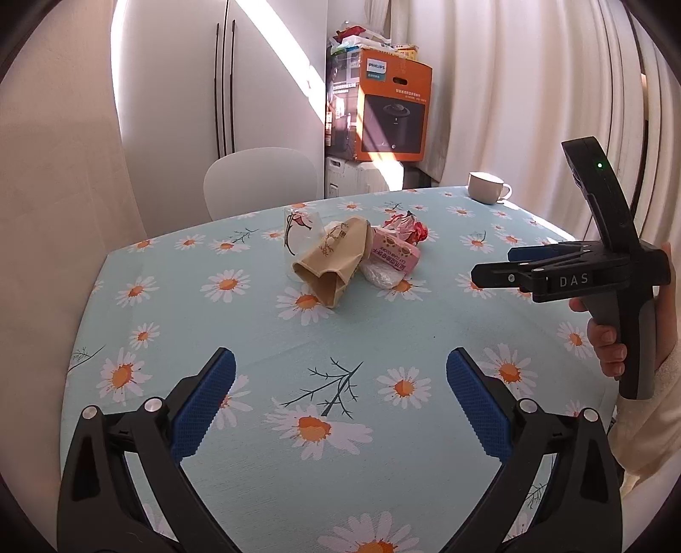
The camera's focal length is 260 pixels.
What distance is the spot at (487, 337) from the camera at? around 227 mm
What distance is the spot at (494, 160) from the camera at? around 922 mm
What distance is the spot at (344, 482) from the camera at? around 124 mm
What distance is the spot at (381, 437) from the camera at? around 152 mm
